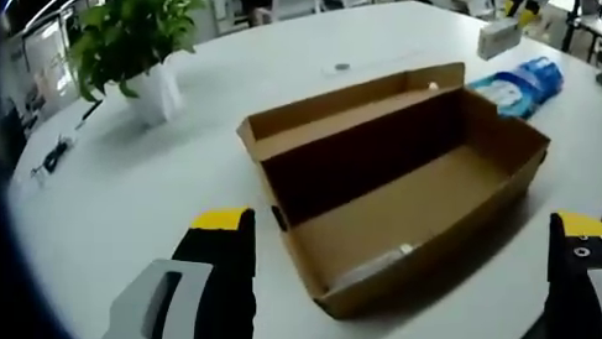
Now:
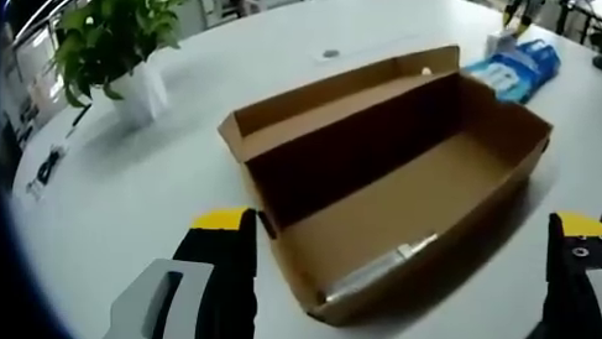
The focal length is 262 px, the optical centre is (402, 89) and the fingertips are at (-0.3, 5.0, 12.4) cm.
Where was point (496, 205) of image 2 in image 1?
[495, 211]
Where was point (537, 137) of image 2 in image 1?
[534, 150]
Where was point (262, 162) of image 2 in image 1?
[276, 163]
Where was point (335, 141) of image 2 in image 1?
[346, 147]
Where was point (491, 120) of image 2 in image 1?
[492, 134]
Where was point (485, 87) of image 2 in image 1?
[487, 102]
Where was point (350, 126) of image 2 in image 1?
[360, 134]
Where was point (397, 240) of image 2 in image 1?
[400, 239]
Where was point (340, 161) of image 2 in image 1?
[350, 165]
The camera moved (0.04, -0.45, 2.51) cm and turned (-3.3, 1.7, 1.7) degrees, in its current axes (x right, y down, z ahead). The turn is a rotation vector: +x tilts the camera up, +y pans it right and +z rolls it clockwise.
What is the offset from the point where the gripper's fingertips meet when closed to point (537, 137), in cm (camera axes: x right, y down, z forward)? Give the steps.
In image 1: (534, 150)
Lens distortion: too large to triangulate
Estimated depth ~ 28.4 cm
Right of the camera ~ 16.3 cm
Down from the camera ~ 5.9 cm
Offset = (right, down, depth) - fingertips = (16.3, 5.9, 28.4) - (-0.3, 5.0, 12.4) = (16.6, 0.9, 16.0) cm
Would closing now pinch that exact spot? no
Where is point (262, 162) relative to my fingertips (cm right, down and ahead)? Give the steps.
In image 1: (276, 163)
Lens distortion: too large to triangulate
Estimated depth ~ 21.8 cm
Right of the camera ~ -13.4 cm
Down from the camera ~ 7.0 cm
Offset = (right, down, depth) - fingertips = (-13.4, 7.0, 21.8) - (-0.3, 5.0, 12.4) = (-13.1, 2.0, 9.4) cm
Would closing now pinch that exact spot? no
